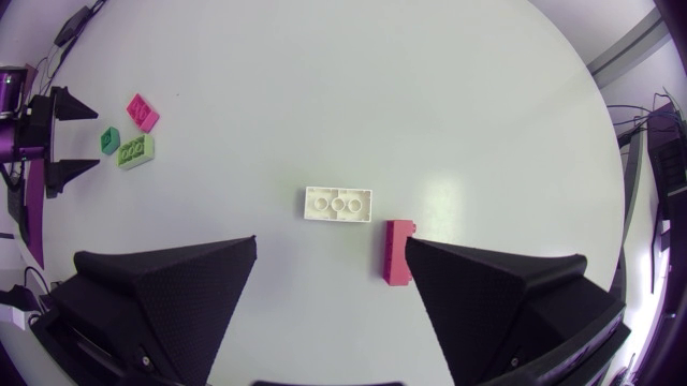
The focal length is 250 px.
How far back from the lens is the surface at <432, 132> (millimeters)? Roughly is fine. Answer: It's about 264 mm away.
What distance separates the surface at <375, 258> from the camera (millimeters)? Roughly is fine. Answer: I'd say 243 mm.
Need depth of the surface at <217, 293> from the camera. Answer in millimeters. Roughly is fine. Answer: I'd say 74 mm.
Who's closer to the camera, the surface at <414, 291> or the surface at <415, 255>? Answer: The surface at <415, 255>, it seems.
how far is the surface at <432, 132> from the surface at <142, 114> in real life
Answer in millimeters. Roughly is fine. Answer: Around 387 mm, point to point.
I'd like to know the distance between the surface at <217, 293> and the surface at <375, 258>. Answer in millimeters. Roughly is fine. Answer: Around 193 mm, point to point.
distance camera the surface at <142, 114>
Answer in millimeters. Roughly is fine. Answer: Around 258 mm.
